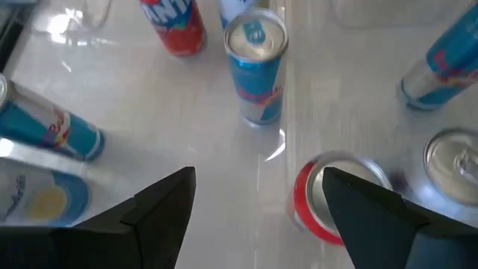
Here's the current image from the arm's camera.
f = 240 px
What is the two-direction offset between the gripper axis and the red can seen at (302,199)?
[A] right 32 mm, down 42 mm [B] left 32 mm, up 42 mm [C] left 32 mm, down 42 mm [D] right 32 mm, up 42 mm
[A] right 32 mm, down 42 mm
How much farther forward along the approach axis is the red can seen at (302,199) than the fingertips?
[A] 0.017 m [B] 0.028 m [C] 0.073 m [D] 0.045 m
[D] 0.045 m
